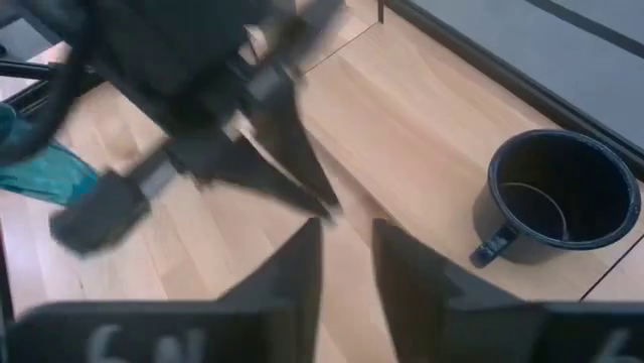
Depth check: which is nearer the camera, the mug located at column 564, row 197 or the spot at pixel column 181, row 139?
The spot at pixel column 181, row 139
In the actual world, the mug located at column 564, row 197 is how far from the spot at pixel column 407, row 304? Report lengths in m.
0.327 m
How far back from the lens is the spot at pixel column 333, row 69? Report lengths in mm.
470 mm
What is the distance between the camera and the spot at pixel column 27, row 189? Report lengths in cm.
38.9 cm
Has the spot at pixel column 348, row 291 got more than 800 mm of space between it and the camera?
No
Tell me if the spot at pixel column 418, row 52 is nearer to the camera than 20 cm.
No
